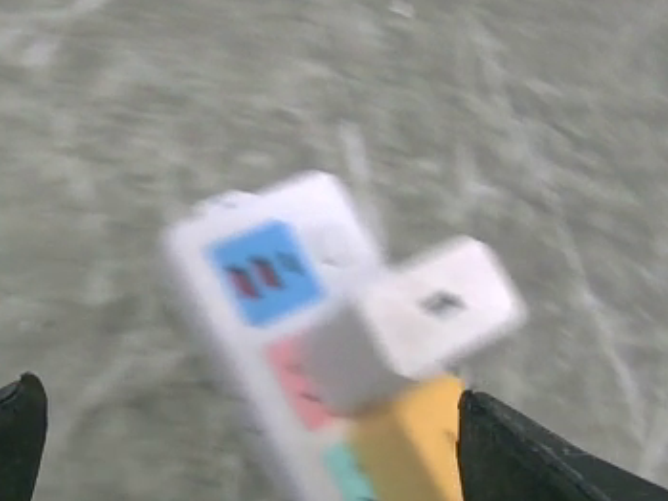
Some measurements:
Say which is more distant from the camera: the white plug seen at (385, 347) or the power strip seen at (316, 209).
power strip
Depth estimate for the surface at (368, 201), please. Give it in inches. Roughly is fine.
14
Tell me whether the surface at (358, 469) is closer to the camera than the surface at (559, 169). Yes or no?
Yes
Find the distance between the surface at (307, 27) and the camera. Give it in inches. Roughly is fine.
15
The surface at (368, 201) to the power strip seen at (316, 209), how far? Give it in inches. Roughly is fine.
2
